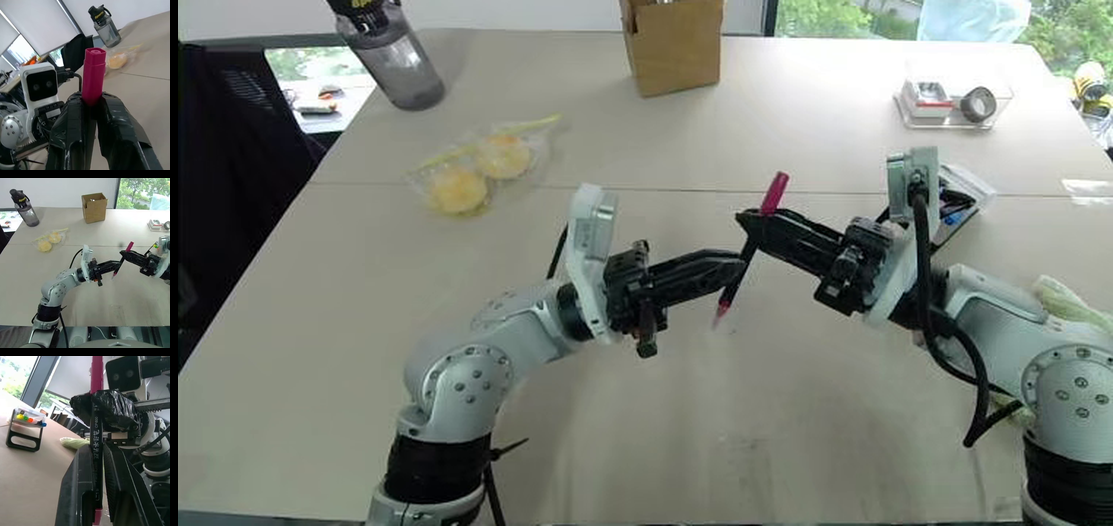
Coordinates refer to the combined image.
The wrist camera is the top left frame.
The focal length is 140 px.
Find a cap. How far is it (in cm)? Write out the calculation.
Location: (94, 76)
Opposite edges: (91, 105), (96, 47)
Size in pixels = √((96 − 91)² + (105 − 47)²) = 58 px
Physical size ≈ 3.4 cm
Distance = focal length × physical size / size in pixels = 140 × 3.4 / 58 = 8.2 cm
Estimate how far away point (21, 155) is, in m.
0.160
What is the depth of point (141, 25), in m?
0.618
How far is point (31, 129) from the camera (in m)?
0.214
